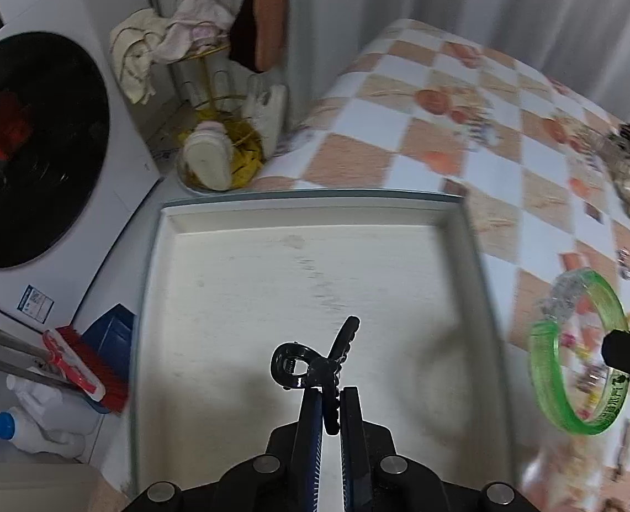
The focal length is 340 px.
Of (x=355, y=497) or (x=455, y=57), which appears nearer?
(x=355, y=497)

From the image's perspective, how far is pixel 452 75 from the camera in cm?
38.2

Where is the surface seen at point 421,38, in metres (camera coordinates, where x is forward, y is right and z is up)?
(0.441, 0.158, 0.351)

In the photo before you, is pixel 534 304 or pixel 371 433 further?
pixel 534 304

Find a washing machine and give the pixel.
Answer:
(14, 148)

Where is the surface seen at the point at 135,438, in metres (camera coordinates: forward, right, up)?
(0.148, -0.101, -0.095)

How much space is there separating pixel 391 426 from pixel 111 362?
0.811m

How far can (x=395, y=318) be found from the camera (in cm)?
21.3

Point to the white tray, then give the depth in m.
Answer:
(466, 231), 0.215 m

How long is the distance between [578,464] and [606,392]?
0.108m

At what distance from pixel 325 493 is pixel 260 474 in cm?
13.0

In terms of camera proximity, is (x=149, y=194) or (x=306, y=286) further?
(x=149, y=194)

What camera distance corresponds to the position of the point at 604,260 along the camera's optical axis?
0.814 ft

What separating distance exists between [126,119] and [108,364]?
62.1 cm

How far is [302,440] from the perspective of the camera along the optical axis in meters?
0.079

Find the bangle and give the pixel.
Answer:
(546,375)

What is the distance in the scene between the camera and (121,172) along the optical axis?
81.6 cm

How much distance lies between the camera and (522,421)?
182mm

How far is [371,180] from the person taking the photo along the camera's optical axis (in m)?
0.276

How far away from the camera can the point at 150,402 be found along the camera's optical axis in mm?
175
